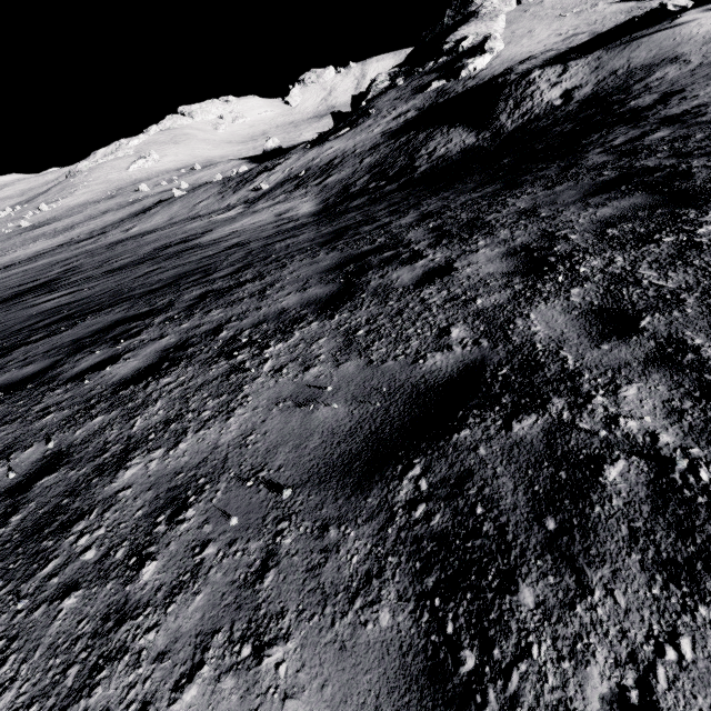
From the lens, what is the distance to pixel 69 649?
1.39 meters

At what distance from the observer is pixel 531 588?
46.5 inches

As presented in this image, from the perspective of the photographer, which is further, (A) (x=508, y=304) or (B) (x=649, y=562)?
(A) (x=508, y=304)

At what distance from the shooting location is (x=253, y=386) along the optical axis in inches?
113

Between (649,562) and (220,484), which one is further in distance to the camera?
(220,484)

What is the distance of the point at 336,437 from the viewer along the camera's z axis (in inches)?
81.9

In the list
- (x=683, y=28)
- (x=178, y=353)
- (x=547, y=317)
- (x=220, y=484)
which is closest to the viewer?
(x=220, y=484)

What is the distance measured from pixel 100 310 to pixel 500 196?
8565 mm

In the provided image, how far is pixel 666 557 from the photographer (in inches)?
45.6

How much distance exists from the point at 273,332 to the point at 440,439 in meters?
2.43

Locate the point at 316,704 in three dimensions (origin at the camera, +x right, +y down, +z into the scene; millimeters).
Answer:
(-119, 1052, 1070)

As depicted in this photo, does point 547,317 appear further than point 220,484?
Yes

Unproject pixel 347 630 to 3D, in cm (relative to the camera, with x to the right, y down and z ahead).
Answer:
(-3, 94, 121)

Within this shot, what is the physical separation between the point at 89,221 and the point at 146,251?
50703mm

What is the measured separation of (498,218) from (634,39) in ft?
81.6

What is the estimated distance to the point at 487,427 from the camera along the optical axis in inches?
72.5

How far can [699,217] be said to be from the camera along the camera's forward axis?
11.5ft

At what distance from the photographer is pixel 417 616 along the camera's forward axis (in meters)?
1.20

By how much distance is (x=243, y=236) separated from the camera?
15.5 m

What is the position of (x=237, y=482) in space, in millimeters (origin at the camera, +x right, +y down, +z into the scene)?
(-652, 701, 1960)

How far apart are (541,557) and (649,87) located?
2104 cm

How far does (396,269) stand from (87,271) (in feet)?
61.6

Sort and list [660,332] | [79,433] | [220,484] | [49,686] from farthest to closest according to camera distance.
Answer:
[79,433], [660,332], [220,484], [49,686]
